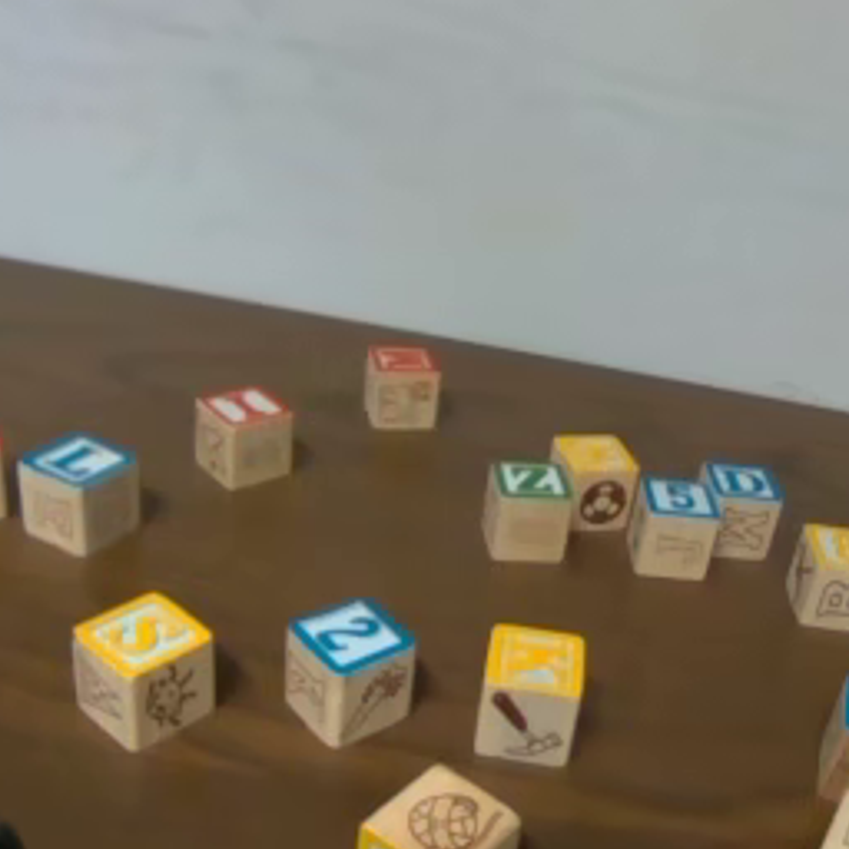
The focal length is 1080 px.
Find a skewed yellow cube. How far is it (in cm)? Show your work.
Pixel: (140, 648)
Opposite edges: (77, 701), (211, 642)
Apparent span = √((211 − 77)² + (701 − 642)²) = 146 px
True span ≈ 4.5 cm
Depth = focal length × true span ÷ apparent span = 1080 × 4.5 ÷ 146 = 33.3 cm
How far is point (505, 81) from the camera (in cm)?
54.6
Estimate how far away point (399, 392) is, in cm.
50.4
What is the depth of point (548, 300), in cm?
60.5
